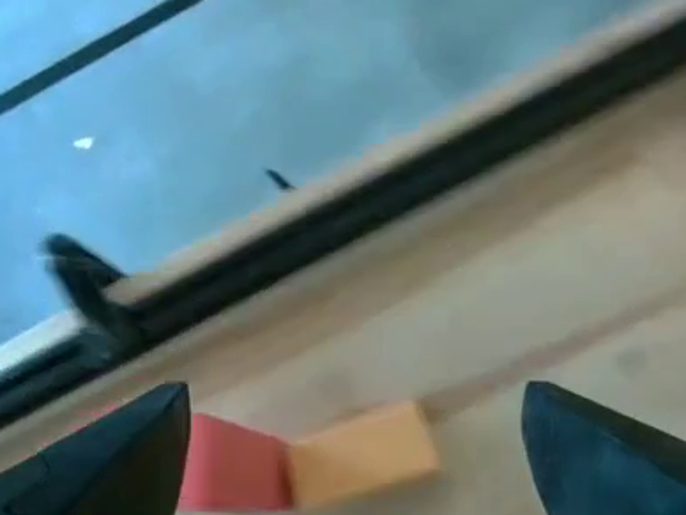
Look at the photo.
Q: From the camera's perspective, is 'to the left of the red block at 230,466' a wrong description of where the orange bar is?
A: yes
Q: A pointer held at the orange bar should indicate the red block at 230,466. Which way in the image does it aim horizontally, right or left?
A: left
